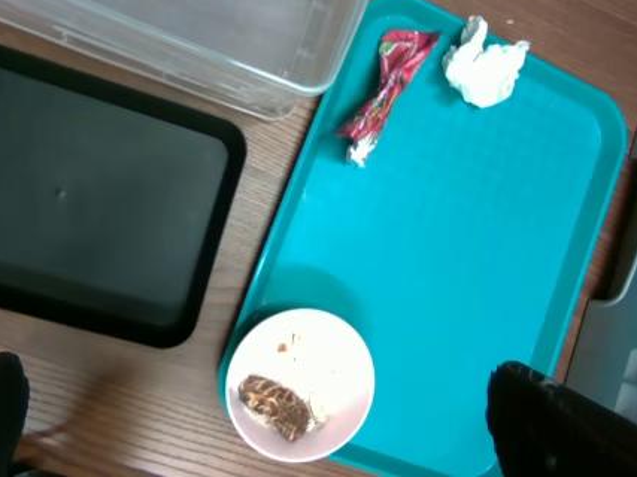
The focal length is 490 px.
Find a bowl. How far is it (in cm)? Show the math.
Pixel: (303, 349)
Edges: (226, 385), (373, 385)
Size in the image = 373 - 226 = 147 px
True size ≈ 12.2 cm
Depth = focal length · true size / size in the image = 490 · 12.2 / 147 = 40.7 cm
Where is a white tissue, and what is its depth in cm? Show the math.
Pixel: (482, 72)
Edges: (452, 48), (516, 81)
Size in the image = √((516 - 452)² + (81 - 48)²) = 72 px
True size ≈ 6.7 cm
Depth = focal length · true size / size in the image = 490 · 6.7 / 72 = 45.6 cm
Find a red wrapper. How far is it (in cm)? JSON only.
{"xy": [405, 49], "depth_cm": 42.4}
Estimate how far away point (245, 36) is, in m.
0.422
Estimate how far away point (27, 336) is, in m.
0.387
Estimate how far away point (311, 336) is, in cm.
41.1
